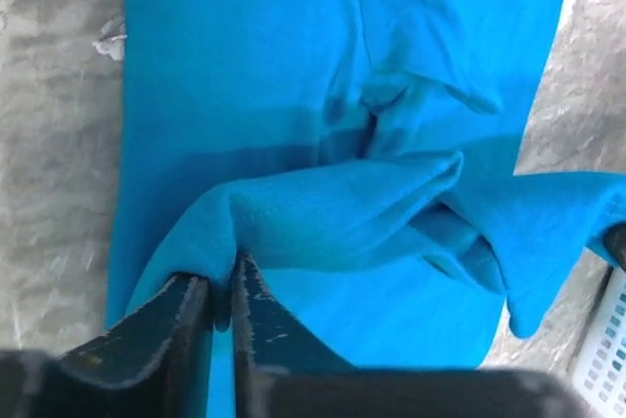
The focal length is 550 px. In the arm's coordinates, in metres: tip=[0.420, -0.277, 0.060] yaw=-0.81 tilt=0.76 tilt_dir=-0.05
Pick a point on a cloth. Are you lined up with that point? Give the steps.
Cloth: at (340, 21)
Going straight down, the gripper lands at: (172, 223)
Error right in the picture ≈ 0.060 m
Error up in the picture ≈ 0.060 m
Picture right, in the arm's axes = (cos(yaw), sin(yaw)) = (cos(-0.81), sin(-0.81)) = (0.689, -0.724)
Picture up, in the arm's axes = (-sin(yaw), cos(yaw)) = (0.724, 0.689)
Move = error right × picture right + error up × picture up = 0.060 × (0.689, -0.724) + 0.060 × (0.724, 0.689) = (0.085, -0.002) m
Goal = tip + move = (0.420, -0.277) + (0.085, -0.002) = (0.505, -0.279) m
Length of the move = √(0.085² + (-0.002)²) = 0.085 m
Lined up (within 0.02 m)? 0.085 ≥ 0.02, so no
